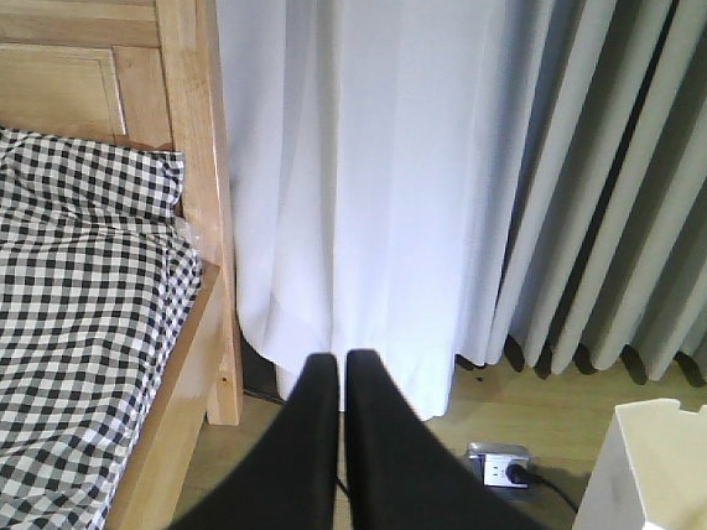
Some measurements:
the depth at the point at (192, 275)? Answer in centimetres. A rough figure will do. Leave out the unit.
88
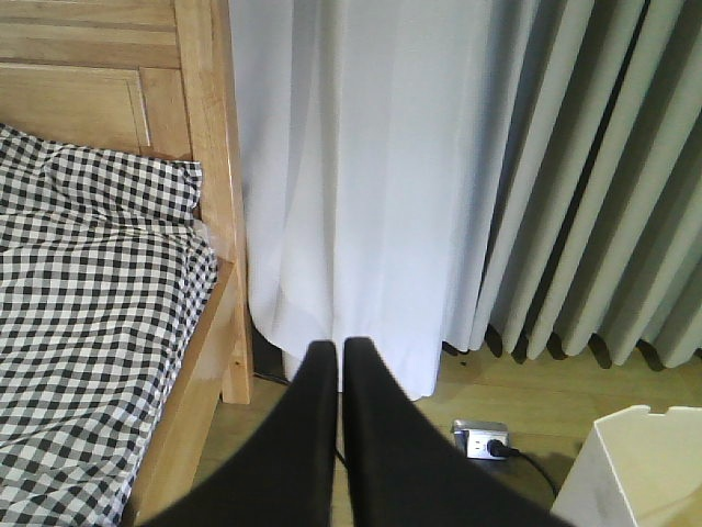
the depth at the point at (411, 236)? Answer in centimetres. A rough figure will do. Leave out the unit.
103
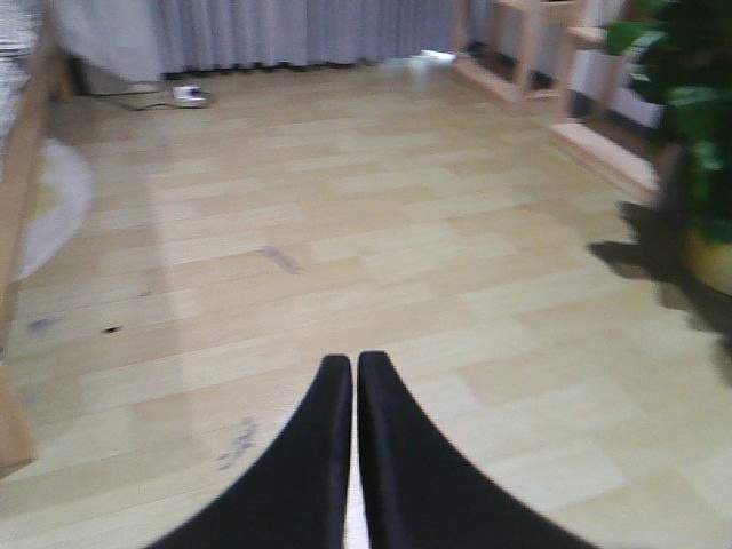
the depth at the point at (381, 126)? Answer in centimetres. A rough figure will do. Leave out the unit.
257
